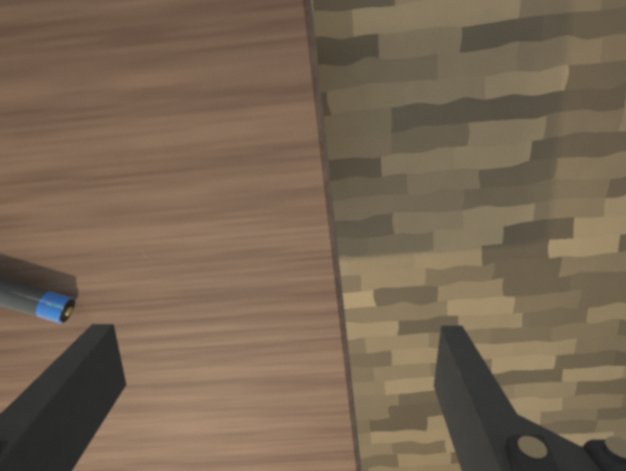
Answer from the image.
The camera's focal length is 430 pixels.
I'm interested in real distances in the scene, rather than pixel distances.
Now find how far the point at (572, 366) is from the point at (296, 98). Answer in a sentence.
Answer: It comes to 105.9 cm.
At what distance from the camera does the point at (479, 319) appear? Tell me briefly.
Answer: Roughly 94.1 cm from the viewpoint.
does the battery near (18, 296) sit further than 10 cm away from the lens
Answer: Yes.
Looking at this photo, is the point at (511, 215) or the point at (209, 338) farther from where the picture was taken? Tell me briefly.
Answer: The point at (511, 215), I'd say.
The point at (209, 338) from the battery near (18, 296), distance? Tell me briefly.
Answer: About 9.9 cm.
